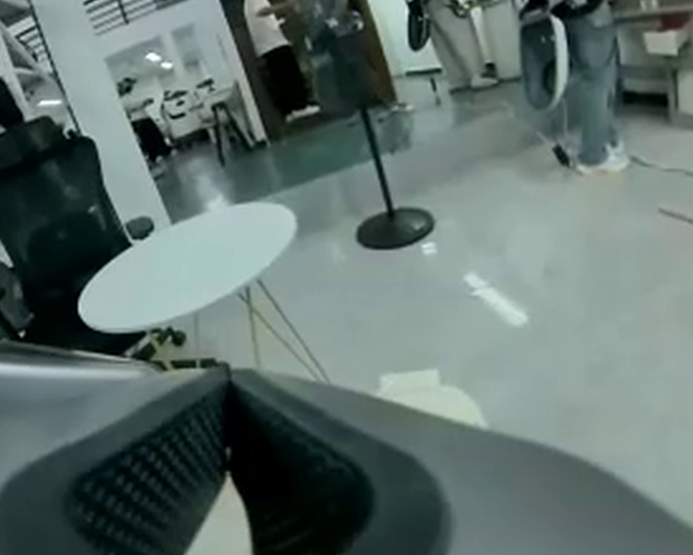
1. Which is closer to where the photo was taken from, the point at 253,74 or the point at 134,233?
The point at 134,233.
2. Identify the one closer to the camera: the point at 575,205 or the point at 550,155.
The point at 575,205.
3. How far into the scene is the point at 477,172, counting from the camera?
7.7 ft.
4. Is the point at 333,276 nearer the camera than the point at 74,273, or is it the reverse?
The point at 74,273.
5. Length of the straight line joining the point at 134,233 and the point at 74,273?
1.3 ft.
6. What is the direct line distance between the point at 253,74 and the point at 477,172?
7.8 ft.
